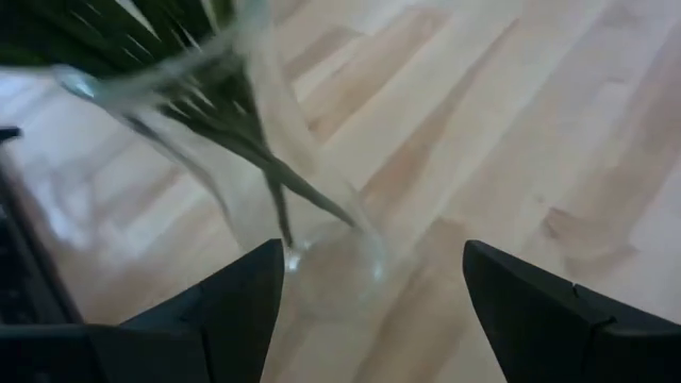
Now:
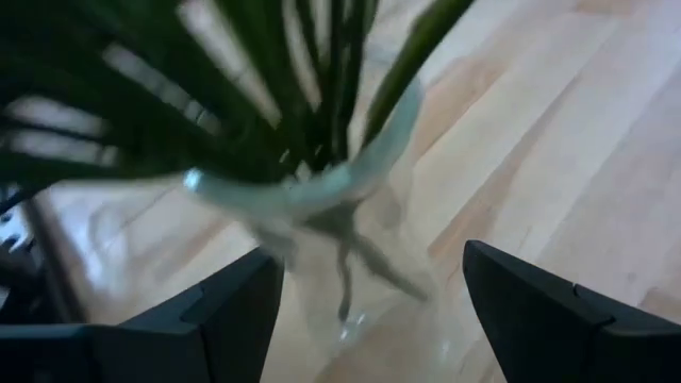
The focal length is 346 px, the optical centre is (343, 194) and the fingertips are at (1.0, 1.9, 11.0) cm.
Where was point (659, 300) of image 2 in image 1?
[558, 217]
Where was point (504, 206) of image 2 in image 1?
[439, 144]
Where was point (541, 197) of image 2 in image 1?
[471, 134]
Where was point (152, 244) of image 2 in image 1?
[115, 194]
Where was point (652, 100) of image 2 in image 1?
[569, 52]
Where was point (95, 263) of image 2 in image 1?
[57, 215]
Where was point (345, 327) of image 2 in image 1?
[292, 257]
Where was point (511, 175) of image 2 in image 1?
[447, 113]
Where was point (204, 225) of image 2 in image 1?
[163, 173]
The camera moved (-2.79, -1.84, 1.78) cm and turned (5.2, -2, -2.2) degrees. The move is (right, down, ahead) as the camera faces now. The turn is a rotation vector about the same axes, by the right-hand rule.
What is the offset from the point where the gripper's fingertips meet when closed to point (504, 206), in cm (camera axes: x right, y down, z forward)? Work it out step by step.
In image 1: (439, 144)
Lens distortion: small
Without the rotation = (439, 144) rotated by (-5.2, 2, 2.2) degrees = (453, 179)
Parallax in x = 453 − 504 = -51 px
Pixels from centre = 453 − 343 = 110 px
Depth = (focal length × move right − pixels from centre × move ahead) ÷ parallax = (346 × (-2.79) − 110 × 1.78) ÷ (-51) = (-965.34 − 195.8) ÷ (-51) = -1161.14 ÷ (-51) = 22.8 cm
Right of the camera = (x − centre x) × depth ÷ focal length = (504 − 343) × 22.8 ÷ 346 = 10.6 cm
Down from the camera = (y − centre y) × depth ÷ focal length = (206 − 194) × 22.8 ÷ 346 = 0.8 cm
From the fingertips = (right, down, depth) − fingertips = (10.6, 0.8, 22.8) − (1.0, 1.9, 11.0) = (9.6, -1.1, 11.8) cm
Would the fingertips close on that exact spot? no
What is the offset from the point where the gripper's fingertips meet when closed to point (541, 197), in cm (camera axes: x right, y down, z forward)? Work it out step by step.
In image 1: (471, 134)
Lens distortion: small
Without the rotation = (471, 134) rotated by (-5.2, 2, 2.2) degrees = (485, 171)
Parallax in x = 485 − 541 = -56 px
Pixels from centre = 485 − 343 = 142 px
Depth = (focal length × move right − pixels from centre × move ahead) ÷ parallax = (346 × (-2.79) − 142 × 1.78) ÷ (-56) = (-965.34 − 252.76) ÷ (-56) = -1218.1 ÷ (-56) = 21.8 cm
Right of the camera = (x − centre x) × depth ÷ focal length = (541 − 343) × 21.8 ÷ 346 = 12.5 cm
Down from the camera = (y − centre y) × depth ÷ focal length = (197 − 194) × 21.8 ÷ 346 = 0.2 cm
From the fingertips = (right, down, depth) − fingertips = (12.5, 0.2, 21.8) − (1.0, 1.9, 11.0) = (11.5, -1.7, 10.8) cm
Would the fingertips close on that exact spot? no
